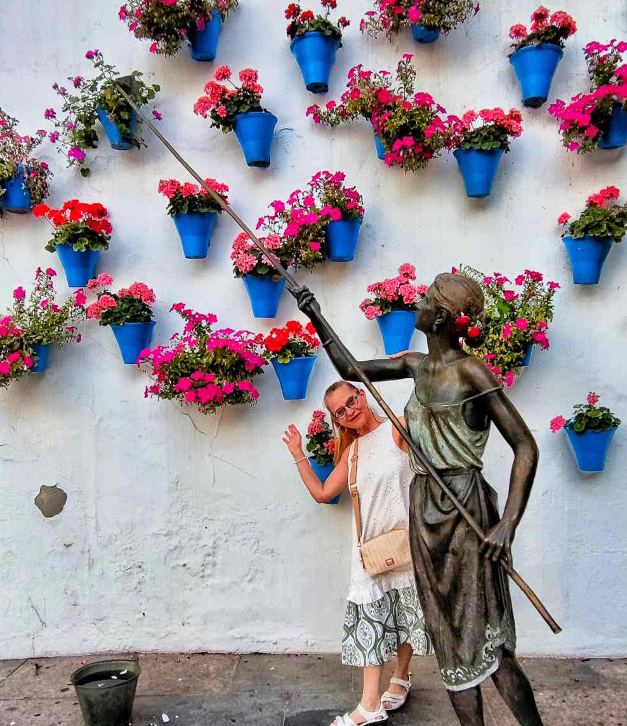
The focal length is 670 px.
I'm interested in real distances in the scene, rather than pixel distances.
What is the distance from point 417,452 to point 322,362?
155cm

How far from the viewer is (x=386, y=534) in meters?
3.14

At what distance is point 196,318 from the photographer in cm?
384

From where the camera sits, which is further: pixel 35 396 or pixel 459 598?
pixel 35 396

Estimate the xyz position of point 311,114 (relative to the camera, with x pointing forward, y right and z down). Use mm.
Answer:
(3986, -8, -1480)

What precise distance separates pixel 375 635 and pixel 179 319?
2.11 m

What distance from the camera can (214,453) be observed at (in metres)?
4.05

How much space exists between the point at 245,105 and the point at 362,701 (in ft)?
10.5

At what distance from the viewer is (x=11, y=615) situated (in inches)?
163

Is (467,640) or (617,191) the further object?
(617,191)

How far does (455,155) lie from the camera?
3788 mm

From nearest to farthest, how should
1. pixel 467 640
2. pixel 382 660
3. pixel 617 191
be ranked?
pixel 467 640 < pixel 382 660 < pixel 617 191

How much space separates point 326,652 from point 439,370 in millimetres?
2347

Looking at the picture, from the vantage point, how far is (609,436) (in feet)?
12.1

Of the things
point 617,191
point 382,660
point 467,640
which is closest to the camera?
point 467,640

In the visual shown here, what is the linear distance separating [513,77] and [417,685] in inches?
139

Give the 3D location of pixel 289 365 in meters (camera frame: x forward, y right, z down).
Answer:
(3.73, -0.13, 0.01)

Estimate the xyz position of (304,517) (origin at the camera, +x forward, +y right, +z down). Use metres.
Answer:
(4.03, -0.05, 0.93)

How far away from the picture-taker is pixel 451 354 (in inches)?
99.2

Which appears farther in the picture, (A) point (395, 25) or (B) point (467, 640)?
(A) point (395, 25)

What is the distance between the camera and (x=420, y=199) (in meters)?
3.95

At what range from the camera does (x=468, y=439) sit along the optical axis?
2.51 meters

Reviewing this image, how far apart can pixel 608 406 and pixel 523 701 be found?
6.43ft
